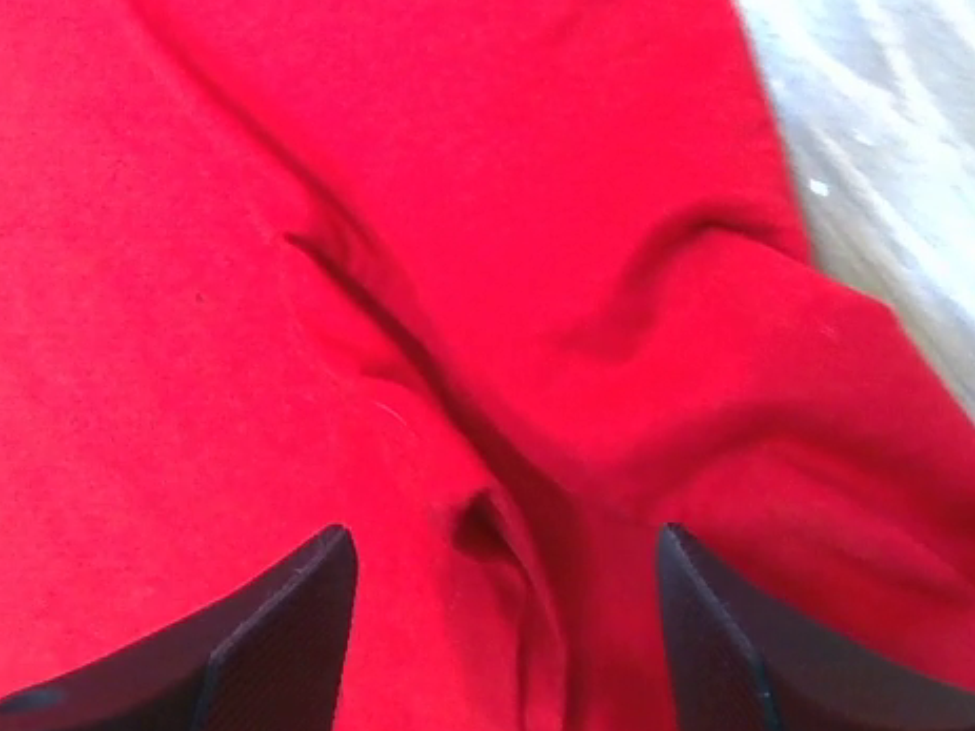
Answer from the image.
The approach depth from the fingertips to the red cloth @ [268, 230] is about 2.9 in.
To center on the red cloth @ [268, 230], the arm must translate left.
